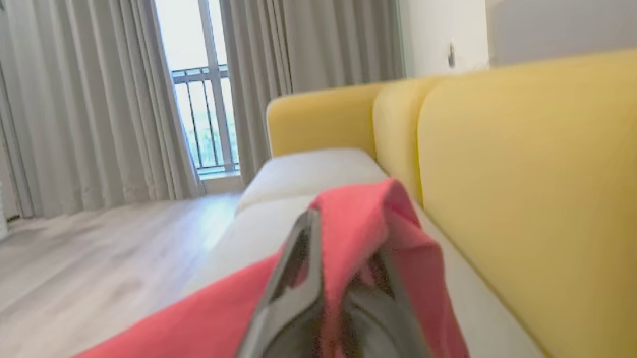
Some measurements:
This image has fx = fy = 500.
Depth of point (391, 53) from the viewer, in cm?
The camera is 351.9cm from point (391, 53).

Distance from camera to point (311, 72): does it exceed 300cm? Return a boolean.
true

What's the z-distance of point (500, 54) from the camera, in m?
The camera is 1.625m from point (500, 54).

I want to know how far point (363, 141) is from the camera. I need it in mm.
Estimated at 2692mm.

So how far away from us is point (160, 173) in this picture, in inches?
Estimated at 144.6in.

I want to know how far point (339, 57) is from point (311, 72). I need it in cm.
Estimated: 21.9cm.

